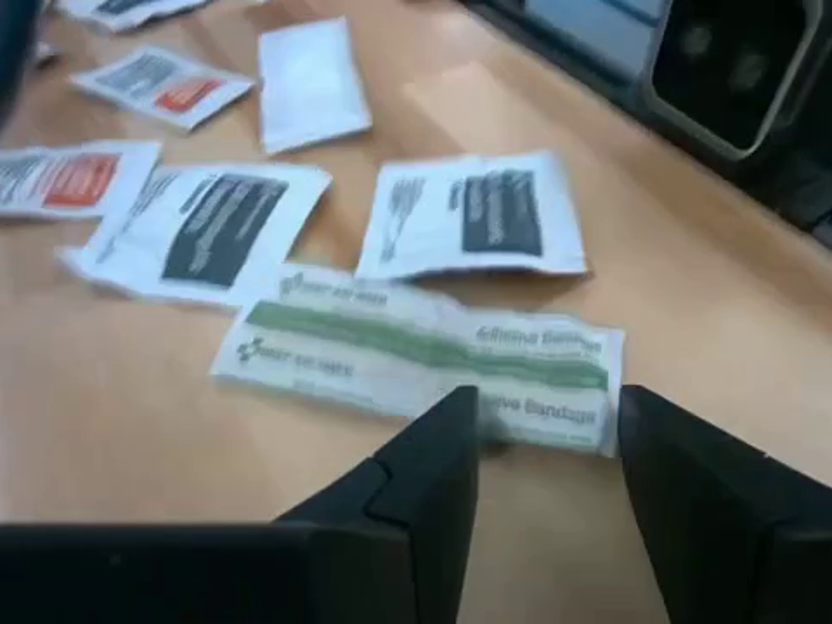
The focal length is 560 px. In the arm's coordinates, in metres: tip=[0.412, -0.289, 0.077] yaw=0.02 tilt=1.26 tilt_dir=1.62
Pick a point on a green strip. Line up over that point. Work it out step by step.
Green strip: at (420, 354)
Spot straight below the gripper: (553, 428)
Error right in the picture ≈ -0.028 m
Error up in the picture ≈ 0.018 m
Picture right, in the arm's axes = (cos(yaw), sin(yaw)) = (cos(0.02), sin(0.02)) = (1.000, 0.020)
Picture up, in the arm's axes = (-sin(yaw), cos(yaw)) = (-0.020, 1.000)
Move = error right × picture right + error up × picture up = -0.028 × (1.000, 0.020) + 0.018 × (-0.020, 1.000) = (-0.028, 0.017) m
New position = tip + move = (0.412, -0.289) + (-0.028, 0.017) = (0.384, -0.272) m
Distance to move = √((-0.028)² + 0.017²) = 0.033 m
Lined up to begin with (within 0.02 m)? 0.033 ≥ 0.02, so no
